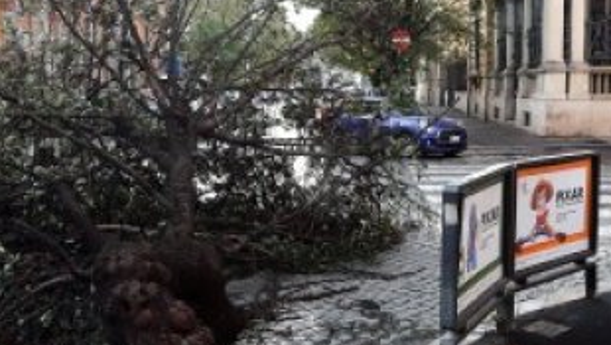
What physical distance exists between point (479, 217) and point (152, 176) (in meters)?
2.08

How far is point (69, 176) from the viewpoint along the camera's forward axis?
532 centimetres

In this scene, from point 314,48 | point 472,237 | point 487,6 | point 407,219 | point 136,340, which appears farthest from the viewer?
point 487,6

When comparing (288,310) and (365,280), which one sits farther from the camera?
(365,280)

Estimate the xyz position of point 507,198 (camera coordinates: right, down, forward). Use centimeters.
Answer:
(135, 18, 596)

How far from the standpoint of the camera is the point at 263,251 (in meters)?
6.19

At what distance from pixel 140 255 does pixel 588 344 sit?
11.2 feet

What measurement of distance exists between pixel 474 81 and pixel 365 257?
3365cm

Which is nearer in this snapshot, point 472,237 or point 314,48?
point 472,237

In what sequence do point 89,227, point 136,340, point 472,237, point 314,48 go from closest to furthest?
point 136,340 → point 89,227 → point 472,237 → point 314,48

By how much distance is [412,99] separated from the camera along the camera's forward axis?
799 cm

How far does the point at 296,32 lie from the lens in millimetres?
6764

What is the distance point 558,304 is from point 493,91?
2922 cm

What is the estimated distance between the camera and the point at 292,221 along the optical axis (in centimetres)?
700

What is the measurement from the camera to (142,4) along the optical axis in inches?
232

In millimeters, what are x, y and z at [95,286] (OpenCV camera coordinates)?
(-818, 446, 3425)

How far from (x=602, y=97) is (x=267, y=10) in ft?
66.3

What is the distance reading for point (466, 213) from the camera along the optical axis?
5199 mm

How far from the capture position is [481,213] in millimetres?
5560

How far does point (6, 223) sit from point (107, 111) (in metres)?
0.95

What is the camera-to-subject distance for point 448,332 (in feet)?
16.9

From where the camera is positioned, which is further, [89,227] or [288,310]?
[288,310]

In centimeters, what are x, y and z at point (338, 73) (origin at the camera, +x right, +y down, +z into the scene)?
(27, -83, 755)
